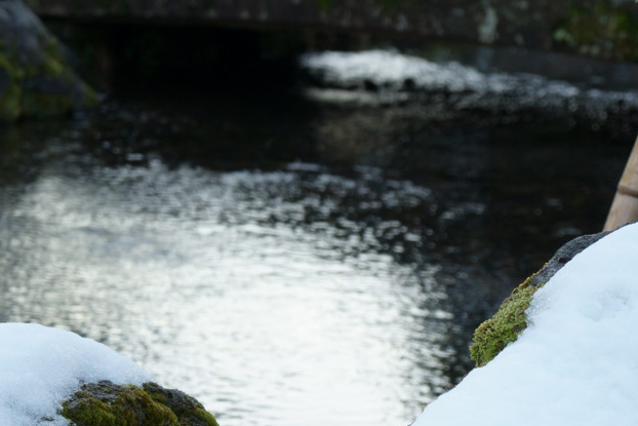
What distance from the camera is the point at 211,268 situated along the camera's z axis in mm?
6824

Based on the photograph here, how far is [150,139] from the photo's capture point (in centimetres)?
1021

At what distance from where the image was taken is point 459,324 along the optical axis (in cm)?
615

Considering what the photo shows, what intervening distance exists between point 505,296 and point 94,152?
4351 mm

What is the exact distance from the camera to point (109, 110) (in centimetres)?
1145

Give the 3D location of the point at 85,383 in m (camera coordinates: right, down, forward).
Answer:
(-0.66, 0.48, 3.22)

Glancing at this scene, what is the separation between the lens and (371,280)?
684cm

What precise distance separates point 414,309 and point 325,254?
42.6 inches

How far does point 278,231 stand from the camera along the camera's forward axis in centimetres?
771

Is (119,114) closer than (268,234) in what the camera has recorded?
No

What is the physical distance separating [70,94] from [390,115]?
10.9ft

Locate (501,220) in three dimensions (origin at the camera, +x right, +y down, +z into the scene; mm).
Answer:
(1327, 53, 8327)

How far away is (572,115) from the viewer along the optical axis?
12.8m

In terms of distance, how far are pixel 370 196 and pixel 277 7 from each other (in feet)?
9.61

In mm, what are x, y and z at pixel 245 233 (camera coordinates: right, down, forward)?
(-488, 137, 7591)

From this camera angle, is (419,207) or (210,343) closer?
(210,343)

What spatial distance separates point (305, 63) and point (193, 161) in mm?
6590

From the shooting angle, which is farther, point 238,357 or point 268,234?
point 268,234

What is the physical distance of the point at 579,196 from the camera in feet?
29.7

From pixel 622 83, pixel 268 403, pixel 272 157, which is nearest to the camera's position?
pixel 268 403

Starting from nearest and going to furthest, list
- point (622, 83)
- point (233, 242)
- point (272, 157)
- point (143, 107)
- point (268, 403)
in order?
1. point (268, 403)
2. point (233, 242)
3. point (272, 157)
4. point (143, 107)
5. point (622, 83)

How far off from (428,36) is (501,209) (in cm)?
242

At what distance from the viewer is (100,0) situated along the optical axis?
11625 mm
